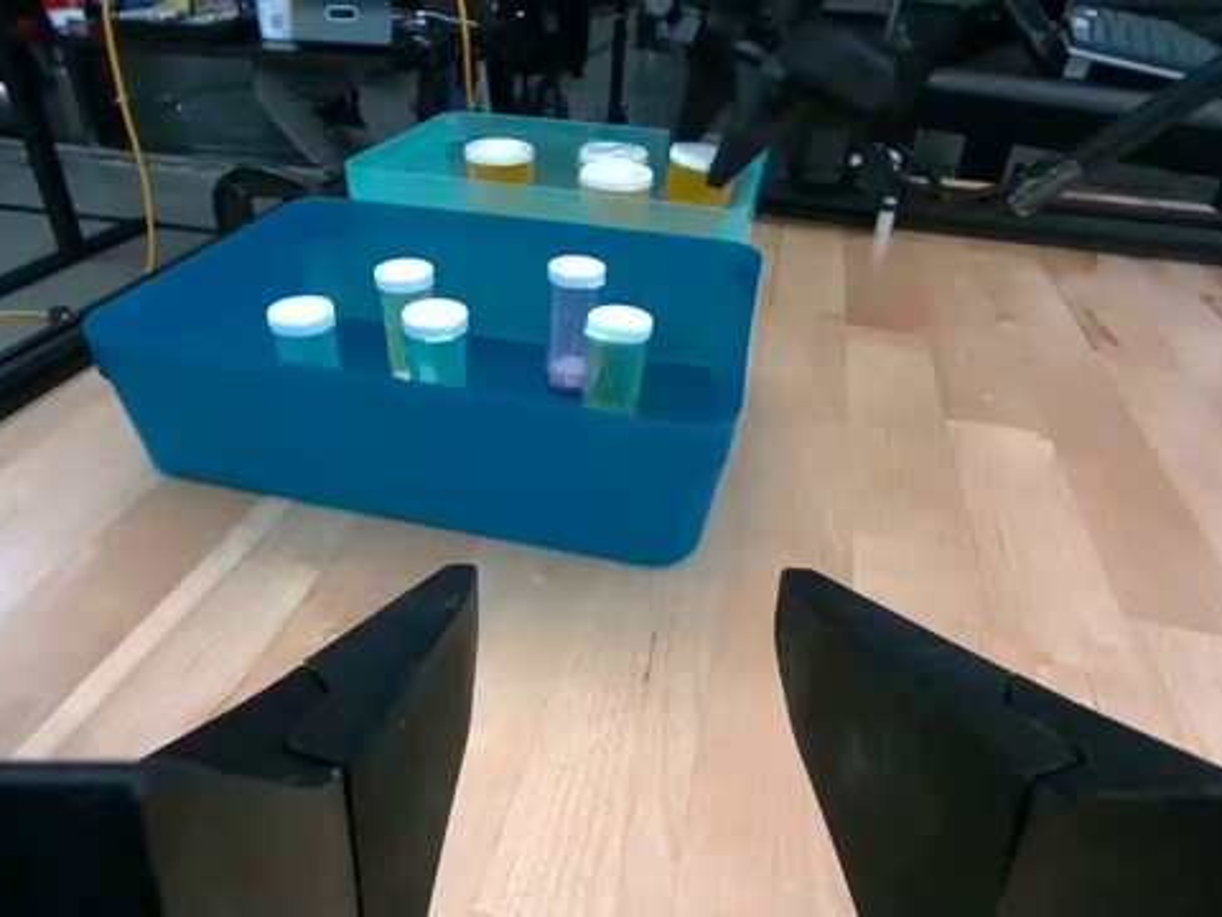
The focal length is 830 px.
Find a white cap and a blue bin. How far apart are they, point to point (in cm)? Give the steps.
White cap: at (301, 317), depth: about 33.8 cm
Blue bin: at (492, 459), depth: about 29.9 cm
Offset across the image: about 10.1 cm
Depth offset = 33.8 - 29.9 = 3.9 cm
Total distance = sqrt(offset across the image^2 + depth offset^2) = sqrt(10.1^2 + 3.9^2) = 10.8 cm
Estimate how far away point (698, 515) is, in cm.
30.0
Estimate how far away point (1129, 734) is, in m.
0.063
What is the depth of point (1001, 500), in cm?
35.9
